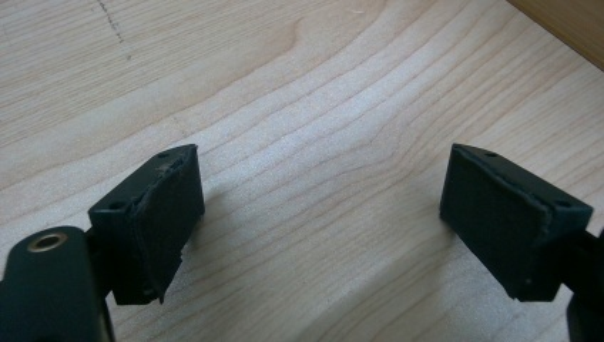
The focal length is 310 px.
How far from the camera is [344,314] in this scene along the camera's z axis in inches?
3.48

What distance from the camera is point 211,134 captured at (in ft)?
0.368

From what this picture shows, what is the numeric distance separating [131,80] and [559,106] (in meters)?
0.168

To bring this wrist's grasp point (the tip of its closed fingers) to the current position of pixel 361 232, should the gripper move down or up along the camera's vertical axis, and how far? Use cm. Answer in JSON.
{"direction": "down", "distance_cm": 1.8}

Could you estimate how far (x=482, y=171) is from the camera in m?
0.075

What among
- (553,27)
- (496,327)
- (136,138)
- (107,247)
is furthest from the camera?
(553,27)

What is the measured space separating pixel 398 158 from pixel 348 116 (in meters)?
0.024

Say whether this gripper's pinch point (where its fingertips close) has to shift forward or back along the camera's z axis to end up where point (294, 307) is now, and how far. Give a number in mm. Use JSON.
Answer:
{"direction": "back", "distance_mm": 22}

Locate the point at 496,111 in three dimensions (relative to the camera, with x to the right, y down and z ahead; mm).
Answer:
(75, -23, 118)

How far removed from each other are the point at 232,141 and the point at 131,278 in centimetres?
5.9

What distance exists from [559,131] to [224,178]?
0.124 metres

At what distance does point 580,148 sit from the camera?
0.367 ft

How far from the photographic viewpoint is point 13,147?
0.109 m

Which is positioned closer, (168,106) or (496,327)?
(496,327)

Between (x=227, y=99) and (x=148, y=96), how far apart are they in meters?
0.030

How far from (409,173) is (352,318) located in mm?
51

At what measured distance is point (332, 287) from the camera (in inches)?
3.60

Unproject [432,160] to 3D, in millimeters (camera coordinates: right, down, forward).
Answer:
(46, -4, 109)

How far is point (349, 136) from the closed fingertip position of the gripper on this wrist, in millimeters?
17

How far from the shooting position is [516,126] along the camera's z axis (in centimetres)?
11.6

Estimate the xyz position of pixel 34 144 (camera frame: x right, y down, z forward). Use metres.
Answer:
(-0.095, -0.010, 0.109)

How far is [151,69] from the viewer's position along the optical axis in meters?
0.124

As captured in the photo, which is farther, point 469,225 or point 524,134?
point 524,134

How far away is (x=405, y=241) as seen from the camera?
0.097 metres

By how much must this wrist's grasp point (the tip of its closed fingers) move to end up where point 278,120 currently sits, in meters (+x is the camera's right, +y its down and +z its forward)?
(-0.019, -0.021, 0.004)

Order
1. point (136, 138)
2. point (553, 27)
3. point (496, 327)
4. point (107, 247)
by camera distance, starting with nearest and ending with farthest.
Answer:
point (107, 247) → point (496, 327) → point (136, 138) → point (553, 27)
